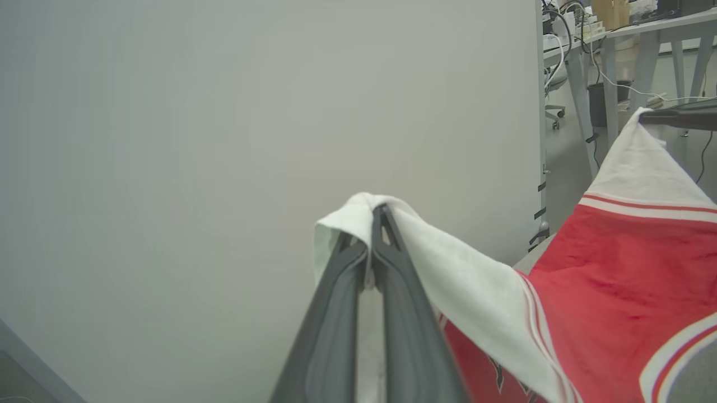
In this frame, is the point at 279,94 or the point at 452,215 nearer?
the point at 279,94

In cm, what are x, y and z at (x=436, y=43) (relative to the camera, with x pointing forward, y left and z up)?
(53.7, -15.7, 29.6)

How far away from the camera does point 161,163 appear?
0.41 meters

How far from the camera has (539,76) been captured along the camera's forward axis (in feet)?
2.18

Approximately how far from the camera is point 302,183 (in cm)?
50.6

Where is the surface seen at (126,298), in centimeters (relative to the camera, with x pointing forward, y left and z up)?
(44.0, 38.4, -17.6)

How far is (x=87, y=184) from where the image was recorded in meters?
0.38

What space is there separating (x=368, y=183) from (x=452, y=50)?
1.061ft

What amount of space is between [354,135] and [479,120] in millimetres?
310

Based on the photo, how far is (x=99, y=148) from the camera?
0.38 m

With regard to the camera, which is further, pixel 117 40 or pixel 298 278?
pixel 298 278

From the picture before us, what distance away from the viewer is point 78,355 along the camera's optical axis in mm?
432

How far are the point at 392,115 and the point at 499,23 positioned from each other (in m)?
0.32

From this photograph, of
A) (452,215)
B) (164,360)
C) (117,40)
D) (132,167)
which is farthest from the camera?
(452,215)

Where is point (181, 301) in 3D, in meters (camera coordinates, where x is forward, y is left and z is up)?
(0.476, 0.313, -0.194)

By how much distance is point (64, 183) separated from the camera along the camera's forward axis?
37.0cm

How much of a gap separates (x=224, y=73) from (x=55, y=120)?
0.23 m

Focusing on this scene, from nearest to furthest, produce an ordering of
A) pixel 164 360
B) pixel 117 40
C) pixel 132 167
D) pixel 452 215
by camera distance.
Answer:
pixel 117 40, pixel 132 167, pixel 164 360, pixel 452 215

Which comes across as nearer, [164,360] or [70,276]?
[70,276]

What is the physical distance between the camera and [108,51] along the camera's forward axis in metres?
0.35

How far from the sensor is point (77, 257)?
1.308 feet

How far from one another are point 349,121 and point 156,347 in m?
0.55

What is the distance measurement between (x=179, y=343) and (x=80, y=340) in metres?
0.15
